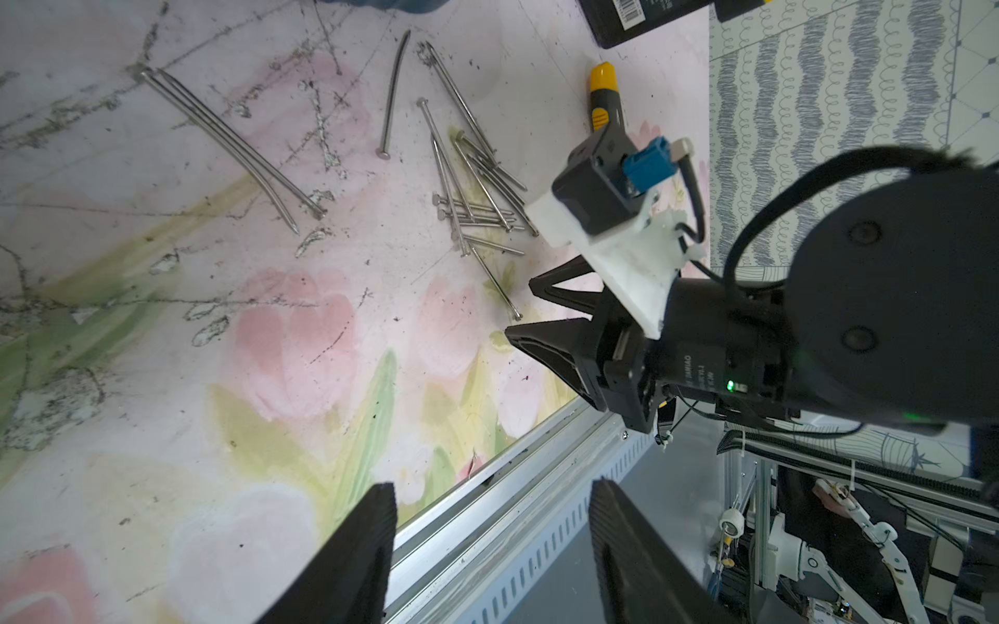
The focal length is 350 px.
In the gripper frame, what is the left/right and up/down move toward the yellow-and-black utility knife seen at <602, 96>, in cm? Right 10.2 cm / up 10.2 cm.
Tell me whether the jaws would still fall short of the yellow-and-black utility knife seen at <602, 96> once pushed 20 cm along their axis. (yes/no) Yes.
